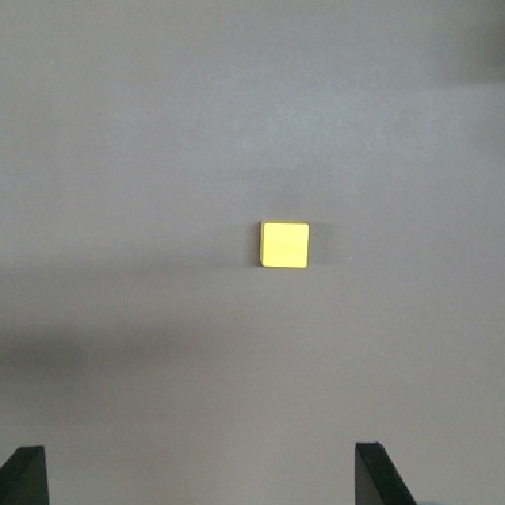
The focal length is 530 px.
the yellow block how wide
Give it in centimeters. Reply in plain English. Maybe 5.3cm.
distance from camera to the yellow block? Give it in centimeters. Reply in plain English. About 58.9cm.
